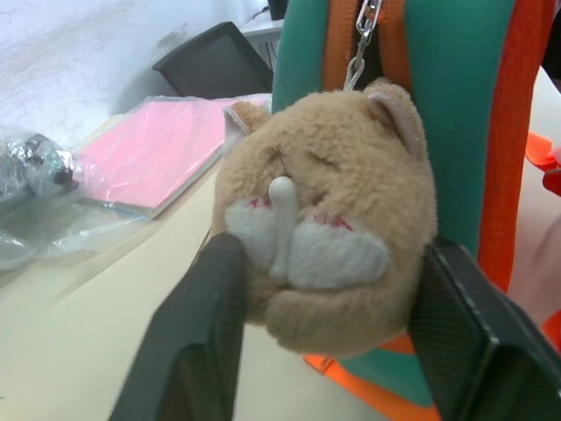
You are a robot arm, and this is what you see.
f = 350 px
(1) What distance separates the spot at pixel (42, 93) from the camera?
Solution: 63.5 cm
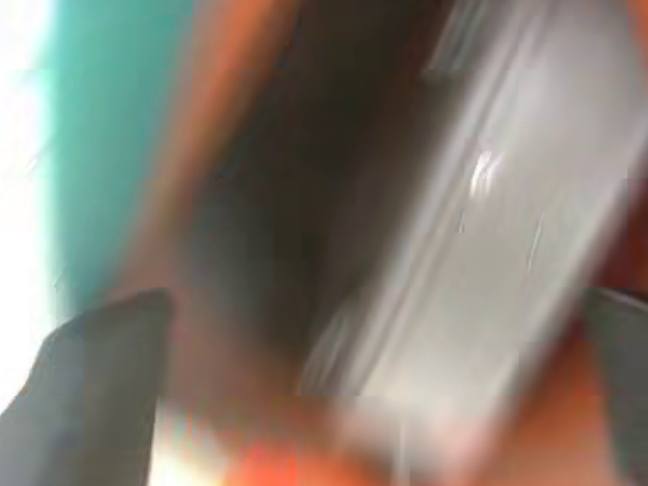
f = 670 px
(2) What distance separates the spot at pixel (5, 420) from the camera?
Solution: 6.4 cm
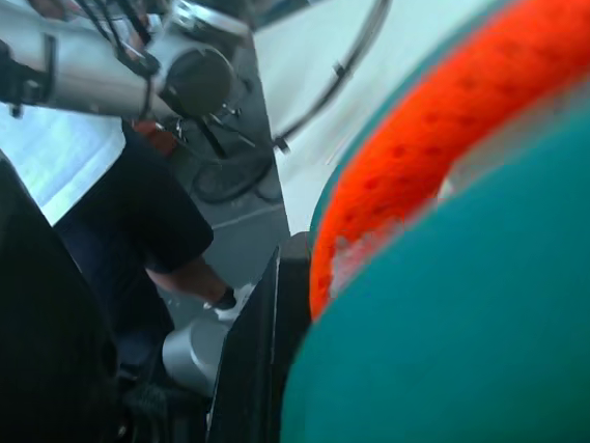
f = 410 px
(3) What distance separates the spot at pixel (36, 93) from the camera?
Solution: 29.9 cm
